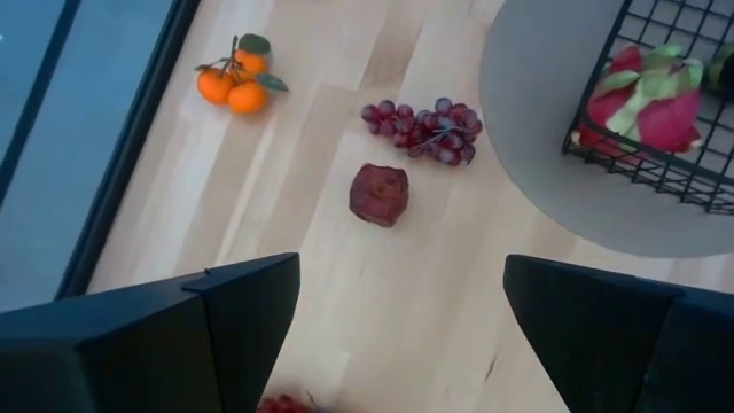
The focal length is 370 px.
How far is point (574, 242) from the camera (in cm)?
39.2
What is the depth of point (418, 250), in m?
0.408
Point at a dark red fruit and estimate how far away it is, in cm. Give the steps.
Pixel: (379, 191)
Edge pixels: (350, 190), (407, 200)
Span in pixels = √((407 − 350)² + (200 − 190)²) = 58 px
Real span ≈ 5.6 cm
Depth = focal length × real span ÷ span in pixels = 370 × 5.6 ÷ 58 = 35.7 cm
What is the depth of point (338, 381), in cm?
39.9
